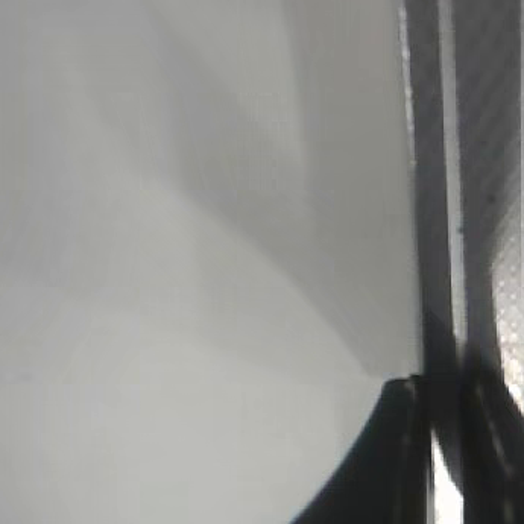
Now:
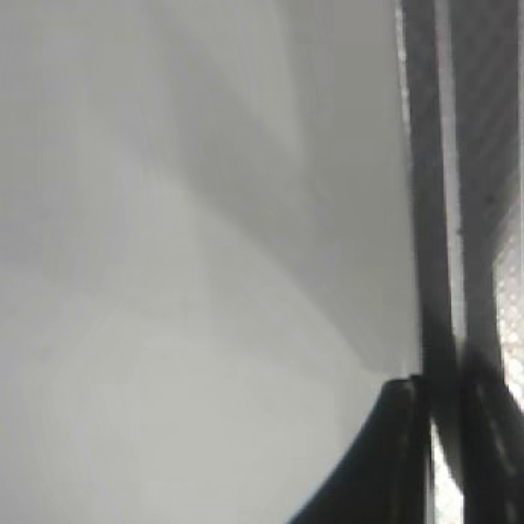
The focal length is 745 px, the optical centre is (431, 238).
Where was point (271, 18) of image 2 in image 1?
[276, 57]
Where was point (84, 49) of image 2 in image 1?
[94, 86]
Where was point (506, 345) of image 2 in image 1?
moved
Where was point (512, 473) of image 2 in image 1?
on the gripper
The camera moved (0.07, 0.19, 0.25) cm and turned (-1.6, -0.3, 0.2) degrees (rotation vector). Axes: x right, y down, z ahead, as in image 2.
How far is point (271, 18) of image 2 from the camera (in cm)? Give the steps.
Same point in image 1: (276, 57)
Lens distortion: small
With the camera's turn undone = (276, 57) rotated by (1.6, 0.3, -0.2) degrees = (278, 36)
Parallax in y = 36 - 18 = 18 px
Pixels from centre = 36 - 238 = -202 px
Depth = (focal length × move down - pixels from centre × move ahead) / parallax = (745 × 0.19 - (-202) × 0.25) / 18 = (141.55 - (-50.5)) / 18 = 192.05 / 18 = 10.7 cm
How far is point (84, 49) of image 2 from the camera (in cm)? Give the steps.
Same point in image 1: (94, 86)
Lens distortion: small
With the camera's turn undone = (94, 86) rotated by (1.6, 0.3, -0.2) degrees = (96, 66)
Parallax in y = 66 - 49 = 17 px
Pixels from centre = 66 - 238 = -172 px
Depth = (focal length × move down - pixels from centre × move ahead) / parallax = (745 × 0.19 - (-172) × 0.25) / 17 = (141.55 - (-43)) / 17 = 184.55 / 17 = 10.9 cm
